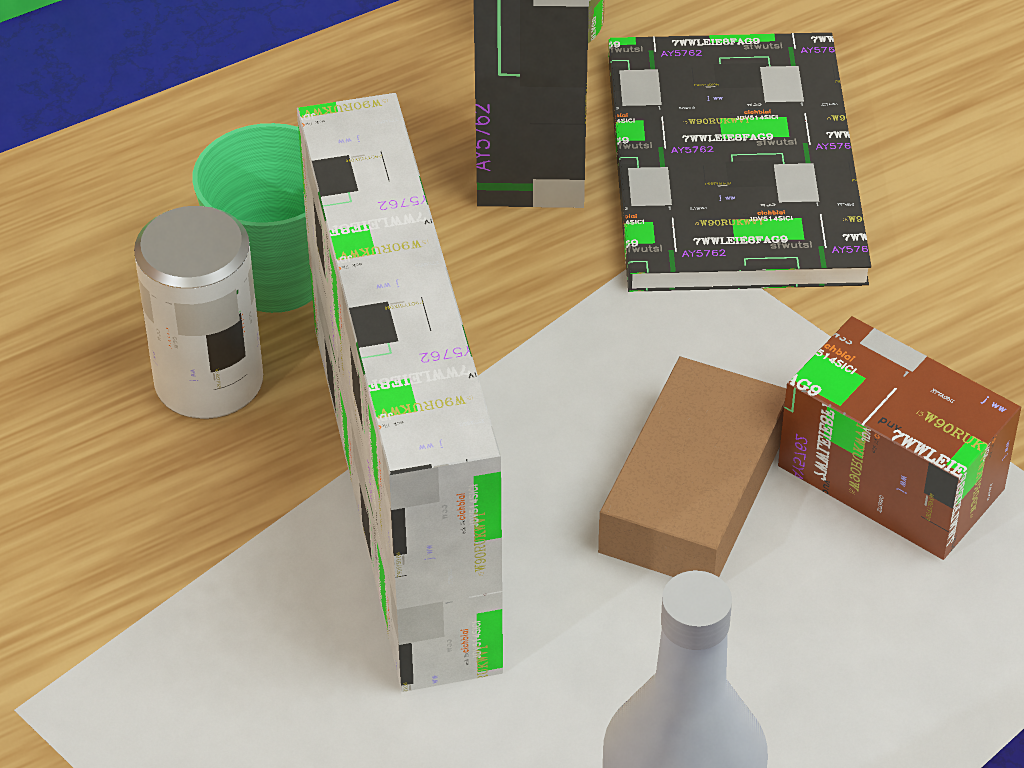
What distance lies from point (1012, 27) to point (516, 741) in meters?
0.68

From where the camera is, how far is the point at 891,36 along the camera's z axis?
6.144 ft

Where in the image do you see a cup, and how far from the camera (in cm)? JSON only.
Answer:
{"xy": [262, 192], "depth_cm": 171.4}

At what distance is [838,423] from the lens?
155.4 cm

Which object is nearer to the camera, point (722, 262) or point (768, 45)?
point (722, 262)

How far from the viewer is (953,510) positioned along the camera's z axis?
1536mm

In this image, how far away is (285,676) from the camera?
1517 millimetres

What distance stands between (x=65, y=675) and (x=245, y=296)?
9.51 inches

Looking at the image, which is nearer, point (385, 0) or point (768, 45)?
point (768, 45)

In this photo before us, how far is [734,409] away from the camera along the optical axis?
159.6 cm

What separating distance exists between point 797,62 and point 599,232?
0.20 meters

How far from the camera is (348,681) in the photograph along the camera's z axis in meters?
1.51

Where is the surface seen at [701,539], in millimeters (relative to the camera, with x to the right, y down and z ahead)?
(106, 87, 1532)

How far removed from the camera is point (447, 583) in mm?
1446

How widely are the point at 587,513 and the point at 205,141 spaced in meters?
0.40

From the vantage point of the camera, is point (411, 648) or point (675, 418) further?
point (675, 418)

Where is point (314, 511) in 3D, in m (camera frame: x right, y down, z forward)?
(-0.115, 0.074, 1.596)

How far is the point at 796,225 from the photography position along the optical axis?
5.666 ft
